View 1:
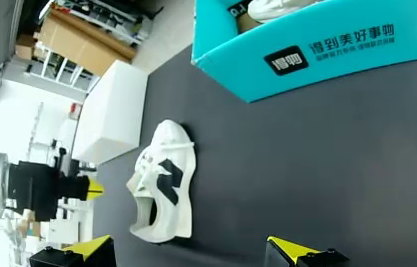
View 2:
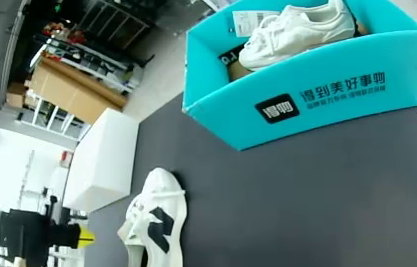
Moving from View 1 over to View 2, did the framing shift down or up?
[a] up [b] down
[a]
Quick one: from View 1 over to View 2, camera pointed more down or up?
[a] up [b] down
[a]
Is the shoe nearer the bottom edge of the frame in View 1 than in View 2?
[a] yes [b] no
[b]
